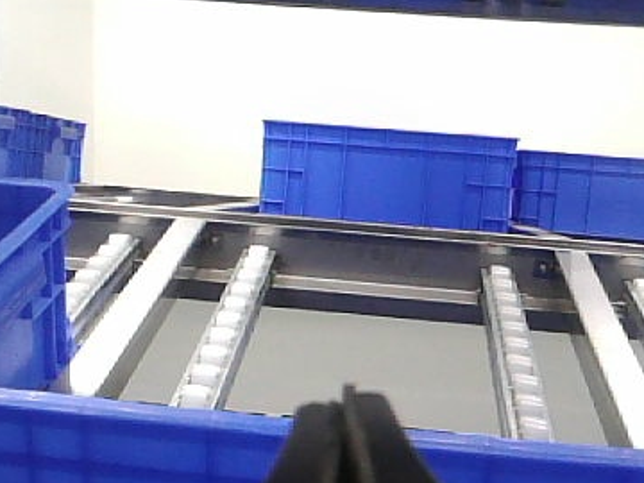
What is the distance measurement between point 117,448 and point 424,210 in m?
1.078

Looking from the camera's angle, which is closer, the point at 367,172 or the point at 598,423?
the point at 598,423

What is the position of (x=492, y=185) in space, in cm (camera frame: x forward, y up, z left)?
(146.6, 9.4, -28.5)

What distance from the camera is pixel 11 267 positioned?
2.107 ft

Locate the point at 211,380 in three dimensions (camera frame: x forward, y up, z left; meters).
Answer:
(0.803, -0.126, 0.100)

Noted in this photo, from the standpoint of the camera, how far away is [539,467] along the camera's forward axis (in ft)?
1.421

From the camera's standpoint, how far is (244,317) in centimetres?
93.9

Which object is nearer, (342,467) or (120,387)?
(342,467)

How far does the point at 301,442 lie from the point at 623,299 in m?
1.041

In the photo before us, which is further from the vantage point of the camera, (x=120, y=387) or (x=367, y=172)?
(x=367, y=172)

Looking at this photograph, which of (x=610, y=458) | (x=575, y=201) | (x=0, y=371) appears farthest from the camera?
(x=575, y=201)

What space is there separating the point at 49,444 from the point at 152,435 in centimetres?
5.5

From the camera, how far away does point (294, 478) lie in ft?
0.299

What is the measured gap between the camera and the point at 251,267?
1.051 metres

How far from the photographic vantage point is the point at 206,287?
3.680ft

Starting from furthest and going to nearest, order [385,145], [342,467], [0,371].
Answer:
[385,145], [0,371], [342,467]

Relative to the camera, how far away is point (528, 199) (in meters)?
1.814

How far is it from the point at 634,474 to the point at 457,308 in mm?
688

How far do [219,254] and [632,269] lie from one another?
515 mm

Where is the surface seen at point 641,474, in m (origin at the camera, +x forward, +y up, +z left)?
(0.431, -0.113, -0.155)

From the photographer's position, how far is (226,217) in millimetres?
1128

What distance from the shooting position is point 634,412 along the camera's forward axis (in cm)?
73.9
